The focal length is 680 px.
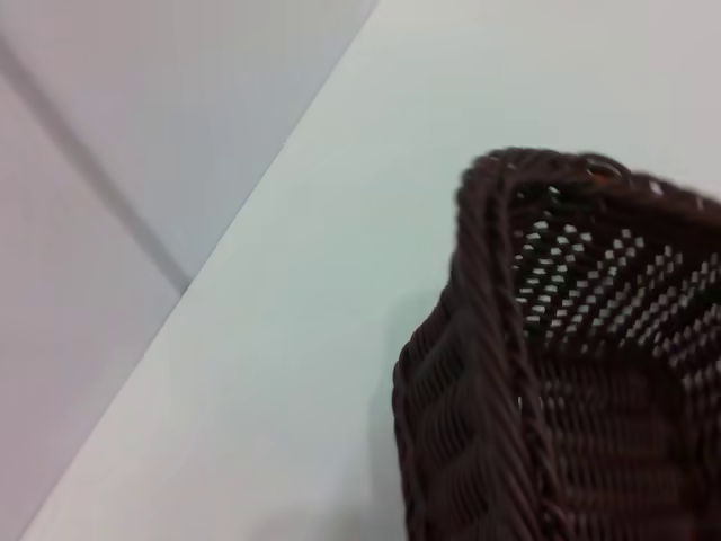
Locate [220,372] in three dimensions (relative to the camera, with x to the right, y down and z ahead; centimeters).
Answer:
(-8.1, 6.1, 42.1)

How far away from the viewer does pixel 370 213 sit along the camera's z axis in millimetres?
464

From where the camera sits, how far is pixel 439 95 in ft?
1.656

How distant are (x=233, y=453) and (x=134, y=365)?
0.090 m

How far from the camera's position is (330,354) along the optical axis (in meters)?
0.410

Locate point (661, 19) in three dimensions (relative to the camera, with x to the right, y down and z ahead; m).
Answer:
(0.222, -0.183, 0.498)

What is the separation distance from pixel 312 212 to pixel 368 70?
0.441 ft

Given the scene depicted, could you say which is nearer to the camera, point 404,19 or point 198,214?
point 198,214

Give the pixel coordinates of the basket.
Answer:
(563, 373)

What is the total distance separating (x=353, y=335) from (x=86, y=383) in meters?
0.156

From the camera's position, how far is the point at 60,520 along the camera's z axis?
39.0cm

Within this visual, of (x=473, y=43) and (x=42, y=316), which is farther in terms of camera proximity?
(x=473, y=43)

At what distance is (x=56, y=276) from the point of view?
1.149 ft

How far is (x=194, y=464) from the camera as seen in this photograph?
0.395 meters

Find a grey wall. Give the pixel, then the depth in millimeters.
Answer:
[136,135], 367 millimeters

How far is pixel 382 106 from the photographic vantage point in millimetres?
510

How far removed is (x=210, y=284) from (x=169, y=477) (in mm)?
124

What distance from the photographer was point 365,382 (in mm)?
395

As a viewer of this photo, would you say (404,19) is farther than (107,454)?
Yes
